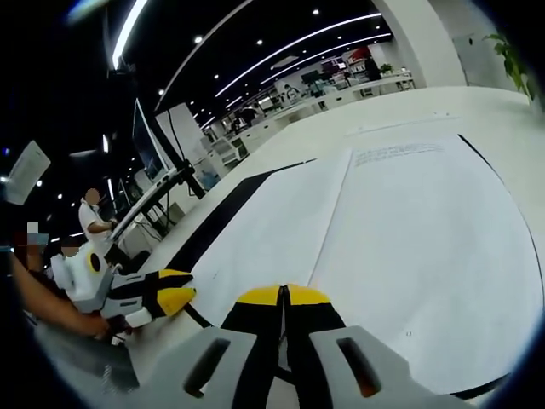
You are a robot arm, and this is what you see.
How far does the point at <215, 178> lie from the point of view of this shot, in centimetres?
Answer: About 389.2 cm.
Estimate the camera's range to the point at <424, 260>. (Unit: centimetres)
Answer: I'd say 8.1 cm.
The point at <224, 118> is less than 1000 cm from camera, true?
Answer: yes
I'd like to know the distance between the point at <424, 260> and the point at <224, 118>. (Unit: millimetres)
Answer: It's about 6295 mm.
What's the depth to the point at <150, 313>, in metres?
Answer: The camera is 0.135 m from the point at <150, 313>.
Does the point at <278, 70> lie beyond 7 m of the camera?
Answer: no
